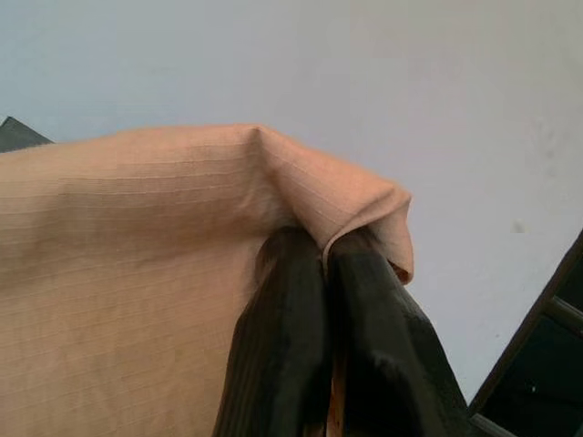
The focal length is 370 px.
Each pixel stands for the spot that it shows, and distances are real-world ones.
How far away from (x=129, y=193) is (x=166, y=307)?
0.096ft

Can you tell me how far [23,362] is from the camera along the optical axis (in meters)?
0.079

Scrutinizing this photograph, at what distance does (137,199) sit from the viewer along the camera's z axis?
80mm

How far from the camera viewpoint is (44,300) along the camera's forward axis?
0.082m

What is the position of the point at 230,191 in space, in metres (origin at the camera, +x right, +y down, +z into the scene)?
(-0.015, -0.005, 0.087)

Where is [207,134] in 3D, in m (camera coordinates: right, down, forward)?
(-0.019, -0.018, 0.084)

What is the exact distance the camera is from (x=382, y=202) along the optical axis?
8.5 cm

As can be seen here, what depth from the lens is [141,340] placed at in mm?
85

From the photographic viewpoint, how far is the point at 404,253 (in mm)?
91

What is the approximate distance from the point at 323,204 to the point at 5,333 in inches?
2.94

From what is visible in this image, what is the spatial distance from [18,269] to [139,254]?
25 mm

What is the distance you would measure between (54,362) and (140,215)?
3.7 centimetres

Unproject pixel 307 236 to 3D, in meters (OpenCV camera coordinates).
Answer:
(0.003, 0.005, 0.080)

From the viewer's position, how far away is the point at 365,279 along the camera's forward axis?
2.60 inches

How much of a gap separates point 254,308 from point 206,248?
0.033 m

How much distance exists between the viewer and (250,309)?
0.066 metres

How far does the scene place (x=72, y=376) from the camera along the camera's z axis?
8.0 centimetres

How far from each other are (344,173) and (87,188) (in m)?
0.055
